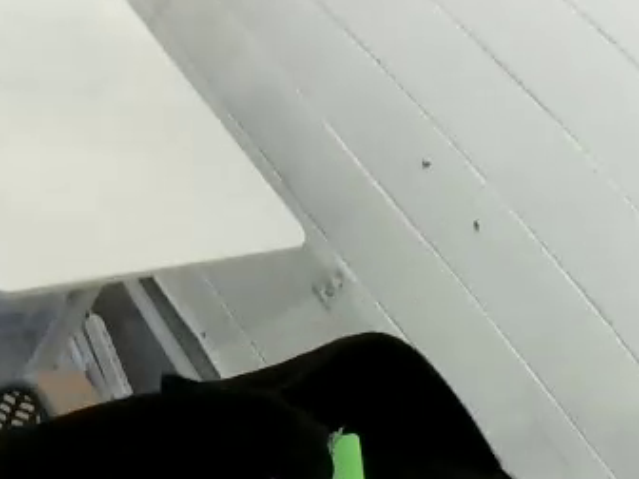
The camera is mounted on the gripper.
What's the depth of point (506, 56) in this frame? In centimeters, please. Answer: 135.4
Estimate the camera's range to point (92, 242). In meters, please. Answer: 0.803
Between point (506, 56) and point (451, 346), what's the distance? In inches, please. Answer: 25.4
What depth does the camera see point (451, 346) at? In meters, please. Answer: 1.510
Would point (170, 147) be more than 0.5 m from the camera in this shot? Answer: yes
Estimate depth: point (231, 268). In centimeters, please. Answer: 186.3
